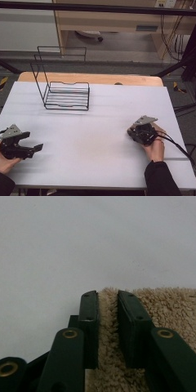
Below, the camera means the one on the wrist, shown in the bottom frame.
Operator: What's the spatial distance between the point at [162, 264] and the point at [124, 319]? Use centimetres. Number only.
Robot: 7.9
Operator: Based on this photo, what's the distance between the point at [35, 252] and the point at [145, 352]? Use centimetres. Number only.
Robot: 10.7
Operator: What's the camera depth reading for the point at [35, 252]? Use centimetres. Number only.
Robot: 13.5
Operator: Which is further into the scene, the point at [162, 264] or the point at [91, 362]?
Robot: point at [162, 264]
Operator: If I'm looking through this camera, how far away is the point at [29, 235]? Use centimetres. Number only.
Robot: 14.2
Operator: Find the depth of the point at [124, 319]. Use centimetres. Number only.
Robot: 8.3
Operator: What's the distance from my viewpoint to the point at [8, 309]? Use centimetres. Number only.
Robot: 11.3
Operator: Find the distance between the point at [145, 352] and the camera. Use centimetres. Number only.
Robot: 7.5
